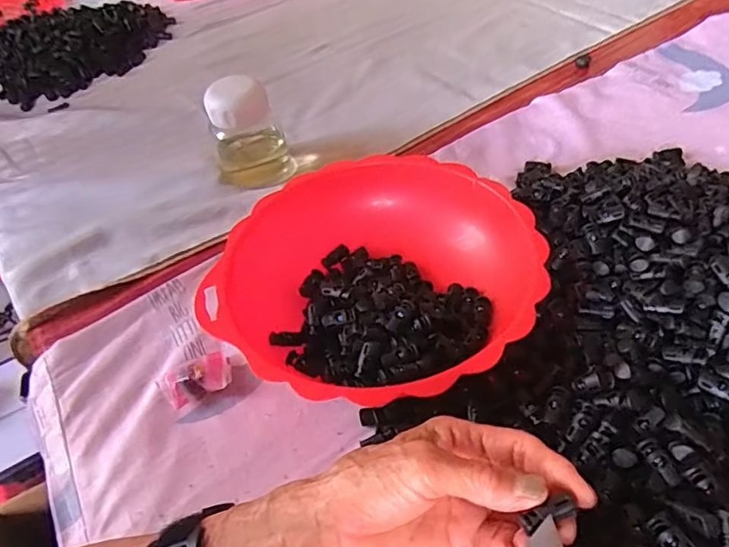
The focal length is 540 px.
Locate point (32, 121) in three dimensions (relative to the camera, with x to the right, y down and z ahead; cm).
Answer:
(-43.6, -19.9, 72.2)

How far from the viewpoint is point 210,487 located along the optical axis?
14.95 inches

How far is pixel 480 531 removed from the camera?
283 mm

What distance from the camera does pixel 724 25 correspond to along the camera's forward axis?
72.6 centimetres

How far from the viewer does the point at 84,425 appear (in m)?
0.424

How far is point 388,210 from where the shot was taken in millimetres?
479

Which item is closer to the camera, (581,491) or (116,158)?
(581,491)

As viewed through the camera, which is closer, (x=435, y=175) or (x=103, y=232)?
(x=435, y=175)

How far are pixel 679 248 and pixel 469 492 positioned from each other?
0.263 m

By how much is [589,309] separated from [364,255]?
19.9 cm

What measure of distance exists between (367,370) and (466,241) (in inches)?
5.63

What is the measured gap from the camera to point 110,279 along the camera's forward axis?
520mm

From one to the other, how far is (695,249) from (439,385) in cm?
22.1

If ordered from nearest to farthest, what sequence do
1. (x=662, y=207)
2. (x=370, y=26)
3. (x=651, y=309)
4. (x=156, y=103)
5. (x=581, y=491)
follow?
(x=581, y=491) → (x=651, y=309) → (x=662, y=207) → (x=156, y=103) → (x=370, y=26)

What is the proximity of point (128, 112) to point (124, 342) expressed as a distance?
38.6 centimetres

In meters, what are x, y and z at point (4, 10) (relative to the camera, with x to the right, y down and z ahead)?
(-0.668, -0.488, 1.023)

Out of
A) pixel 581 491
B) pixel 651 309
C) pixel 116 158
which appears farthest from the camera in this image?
pixel 116 158

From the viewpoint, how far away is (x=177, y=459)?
0.393 meters

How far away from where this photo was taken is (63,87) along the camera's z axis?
78.6cm

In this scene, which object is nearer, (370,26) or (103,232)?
(103,232)

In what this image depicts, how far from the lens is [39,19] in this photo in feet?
2.759

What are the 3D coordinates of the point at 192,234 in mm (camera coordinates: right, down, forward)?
(-176, -40, 557)

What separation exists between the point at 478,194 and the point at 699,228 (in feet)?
0.553
